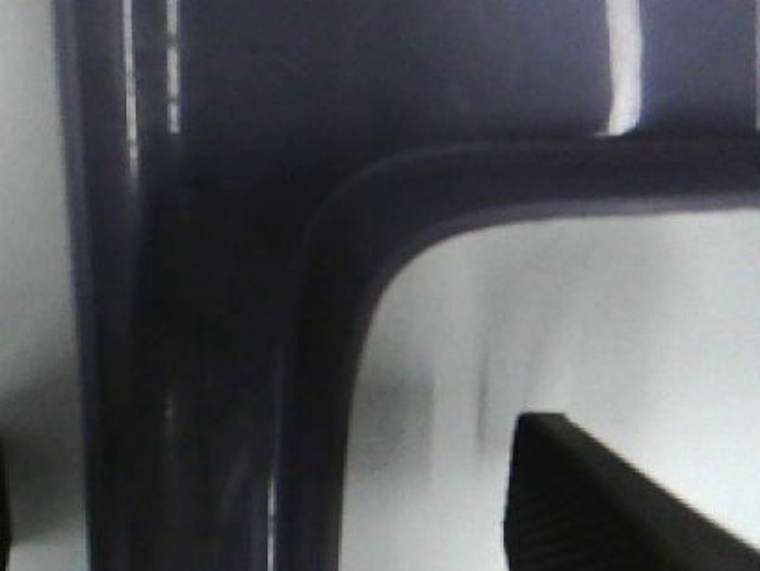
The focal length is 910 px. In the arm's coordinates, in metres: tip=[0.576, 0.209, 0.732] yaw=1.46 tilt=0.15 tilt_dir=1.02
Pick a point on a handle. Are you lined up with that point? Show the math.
Handle: pixel (196, 469)
Spot straight below the gripper: (243, 462)
Gap right in the image ≈ -0.007 m
Gap up in the image ≈ -0.001 m
Image right, in the arm's axes = (cos(yaw), sin(yaw)) = (cos(1.46), sin(1.46)) = (0.111, 0.994)
Image up, in the arm's axes = (-sin(yaw), cos(yaw)) = (-0.994, 0.111)
Move = gap right * image right + gap up * image up = -0.007 * (0.111, 0.994) + (-0.001) * (-0.994, 0.111) = (0.000, -0.007) m
Target = tip + move = (0.576, 0.209) + (0.000, -0.007) = (0.576, 0.202) m
Distance to move = sqrt(0.000^2 + (-0.007)^2) = 0.007 m
Lined up (within 0.02 m)? 0.007 < 0.02, so yes
